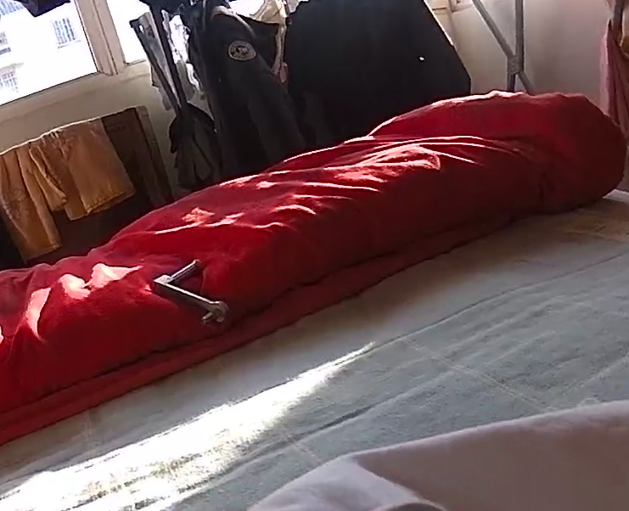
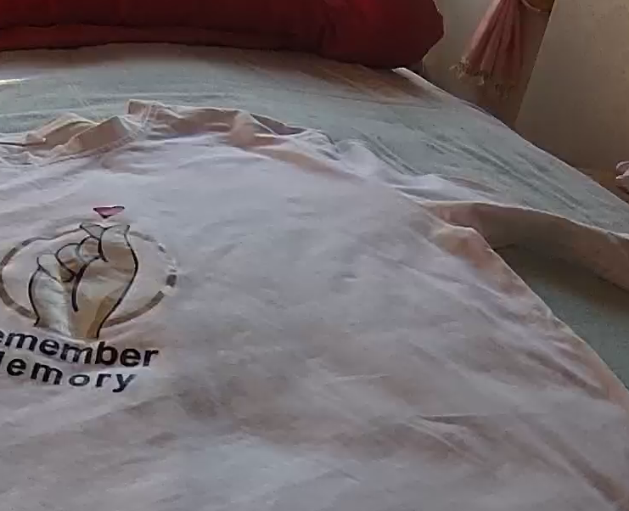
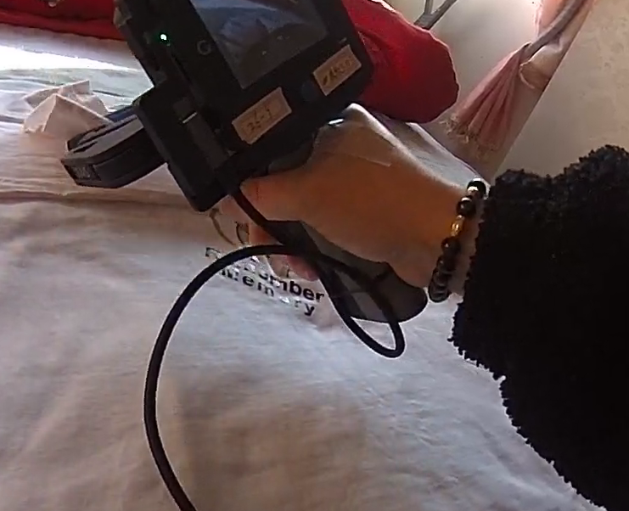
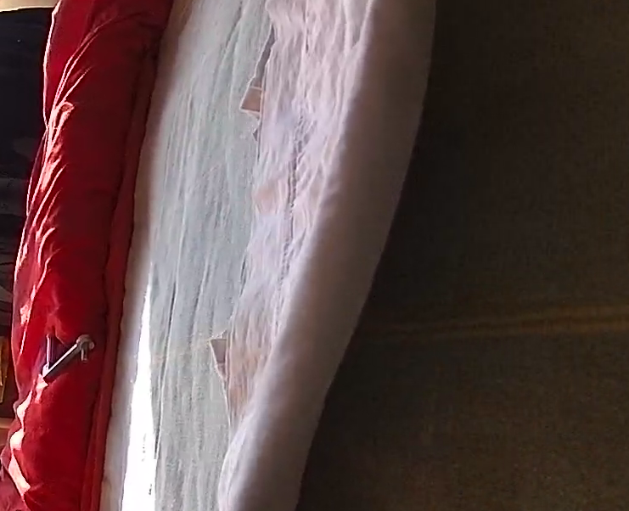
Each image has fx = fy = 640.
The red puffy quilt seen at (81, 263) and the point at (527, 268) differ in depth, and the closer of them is the point at (527, 268).
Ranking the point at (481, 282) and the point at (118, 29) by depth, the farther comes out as the point at (118, 29).
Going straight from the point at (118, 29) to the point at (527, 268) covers 3.0 feet.
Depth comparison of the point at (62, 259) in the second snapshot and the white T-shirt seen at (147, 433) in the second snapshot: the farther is the point at (62, 259) in the second snapshot.
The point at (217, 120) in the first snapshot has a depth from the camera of 5.3 feet.
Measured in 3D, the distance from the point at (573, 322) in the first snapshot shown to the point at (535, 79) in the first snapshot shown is 7.1 feet.
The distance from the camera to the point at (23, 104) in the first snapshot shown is 7.0 feet.
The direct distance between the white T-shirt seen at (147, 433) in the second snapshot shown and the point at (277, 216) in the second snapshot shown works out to 0.6 feet.
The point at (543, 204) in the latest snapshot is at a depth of 0.7 feet.
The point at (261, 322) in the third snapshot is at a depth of 1.1 feet.
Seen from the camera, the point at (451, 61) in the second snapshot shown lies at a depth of 7.7 feet.
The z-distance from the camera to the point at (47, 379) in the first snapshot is 2.2 feet.
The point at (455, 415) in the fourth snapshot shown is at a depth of 0.7 feet.
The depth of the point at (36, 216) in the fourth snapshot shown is 3.1 feet.
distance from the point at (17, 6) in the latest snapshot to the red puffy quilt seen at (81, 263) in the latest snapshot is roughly 7.5 feet
